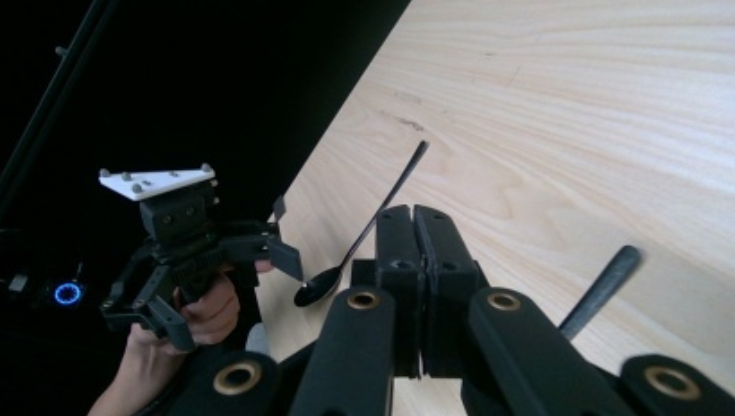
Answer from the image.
<question>How much depth separates the point at x=635, y=296 from the point at x=205, y=205?
a: 4.1 centimeters
b: 15.6 centimeters
c: 2.1 centimeters
d: 8.0 centimeters</question>
<answer>b</answer>
<question>Of the point at x=165, y=137 and the dark handle at x=603, y=289, which sits deeper in the scene?
a: the point at x=165, y=137
b: the dark handle at x=603, y=289</question>
<answer>a</answer>
<question>Need the closer of the point at x=413, y=303 and the point at x=639, y=149 to the camera.
a: the point at x=413, y=303
b: the point at x=639, y=149</question>
<answer>a</answer>
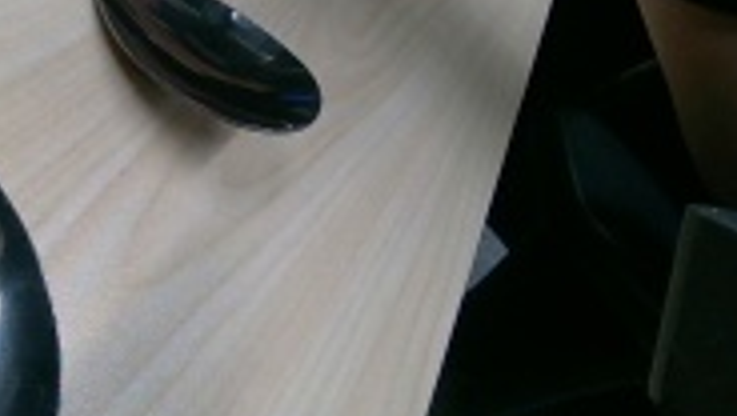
<question>How much depth separates the point at x=270, y=254 from the point at x=442, y=70?
a: 27.6 centimeters
b: 12.5 centimeters</question>
<answer>b</answer>
<question>Of the point at x=454, y=98 and the point at x=250, y=314, which sits deeper in the scene?
a: the point at x=250, y=314
b: the point at x=454, y=98</question>
<answer>b</answer>
<question>Need the closer of the point at x=346, y=122 and the point at x=106, y=414 to the camera.
a: the point at x=346, y=122
b: the point at x=106, y=414</question>
<answer>b</answer>
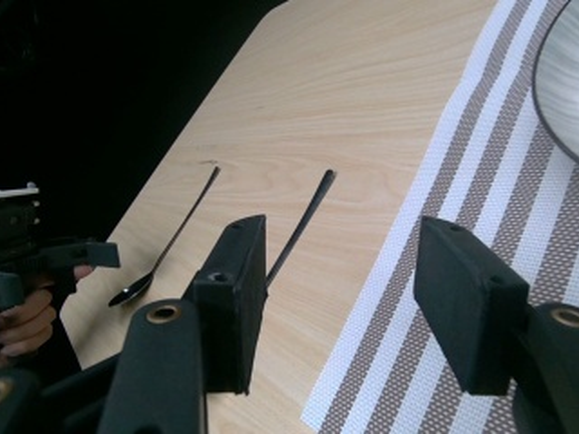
<question>How much depth separates the point at x=237, y=264 from the point at x=444, y=22?
a: 22.7 centimeters
b: 15.1 centimeters
c: 10.0 centimeters
d: 34.1 centimeters</question>
<answer>a</answer>
<question>Of the point at x=484, y=382 and the point at x=567, y=131, which sits deeper in the scene?
a: the point at x=567, y=131
b: the point at x=484, y=382</question>
<answer>a</answer>
<question>Need the closer of the point at x=292, y=149 and the point at x=335, y=306 to the camera.
a: the point at x=335, y=306
b: the point at x=292, y=149</question>
<answer>a</answer>
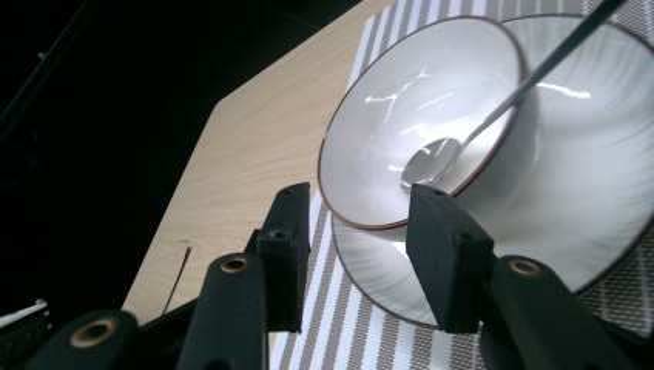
<question>How much depth separates the point at x=511, y=80 from the white bowl at x=409, y=116?
a: 10.7 centimeters
b: 4.9 centimeters
c: 7.3 centimeters
d: 3.3 centimeters</question>
<answer>c</answer>
<question>Of the point at x=255, y=355 and the point at x=444, y=156, which sits deeper in the scene?
a: the point at x=444, y=156
b: the point at x=255, y=355</question>
<answer>a</answer>
<question>Need the closer of the point at x=432, y=287 and the point at x=247, y=59 to the camera.
a: the point at x=247, y=59
b: the point at x=432, y=287</question>
<answer>b</answer>
